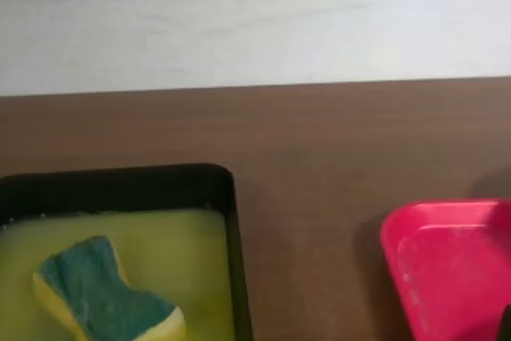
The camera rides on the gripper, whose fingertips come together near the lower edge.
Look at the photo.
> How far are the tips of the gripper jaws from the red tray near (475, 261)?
Roughly 11.8 inches
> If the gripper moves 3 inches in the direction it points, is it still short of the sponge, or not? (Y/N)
Y
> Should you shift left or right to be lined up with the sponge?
Left
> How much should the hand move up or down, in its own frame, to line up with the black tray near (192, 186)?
4.8 inches down
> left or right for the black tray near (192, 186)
Left
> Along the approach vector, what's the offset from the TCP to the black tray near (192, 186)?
Roughly 10.7 inches
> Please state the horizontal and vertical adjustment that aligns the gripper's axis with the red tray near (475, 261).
6.1 inches right / 5.8 inches down
